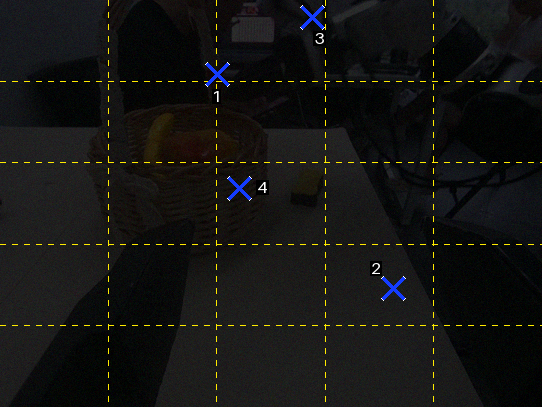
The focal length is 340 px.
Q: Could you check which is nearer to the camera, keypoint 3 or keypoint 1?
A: keypoint 3
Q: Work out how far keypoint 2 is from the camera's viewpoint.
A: about 33.5cm
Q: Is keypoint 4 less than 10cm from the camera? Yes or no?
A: no
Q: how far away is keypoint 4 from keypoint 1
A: about 15.3cm
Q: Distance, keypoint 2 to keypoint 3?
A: about 28.1cm
